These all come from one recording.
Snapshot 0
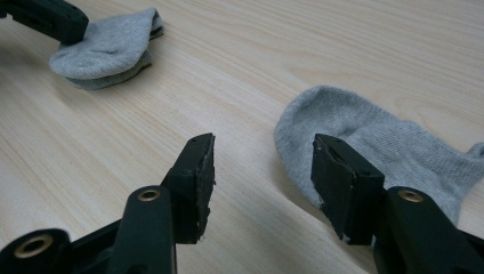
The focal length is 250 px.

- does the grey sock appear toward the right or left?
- Left.
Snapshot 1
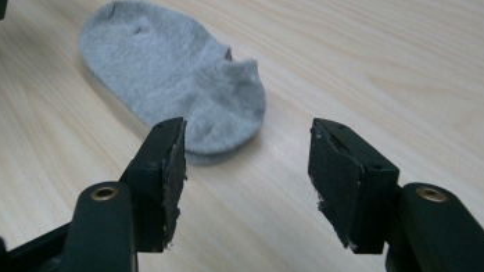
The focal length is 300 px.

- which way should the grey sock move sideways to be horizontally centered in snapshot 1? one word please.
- Right.
